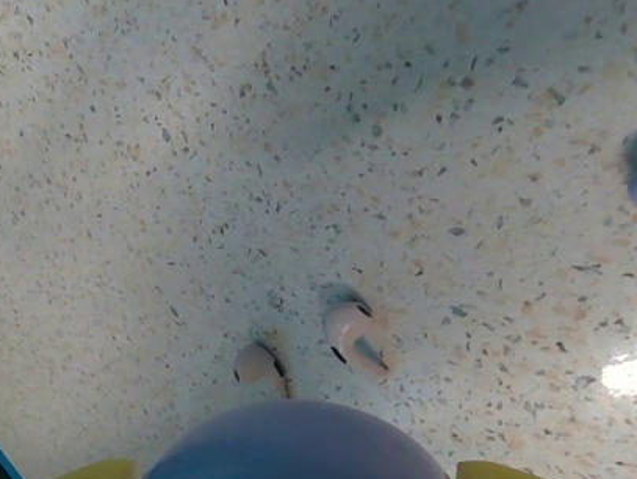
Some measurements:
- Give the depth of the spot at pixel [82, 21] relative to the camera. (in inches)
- 8.5 inches
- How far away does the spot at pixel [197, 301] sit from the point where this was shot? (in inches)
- 10.0 inches
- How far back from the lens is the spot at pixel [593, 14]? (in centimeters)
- 12.9 centimeters
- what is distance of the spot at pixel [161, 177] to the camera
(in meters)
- 0.231 meters
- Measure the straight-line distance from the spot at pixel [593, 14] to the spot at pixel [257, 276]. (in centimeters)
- 13.8 centimeters
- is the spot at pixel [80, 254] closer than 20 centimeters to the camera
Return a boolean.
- false
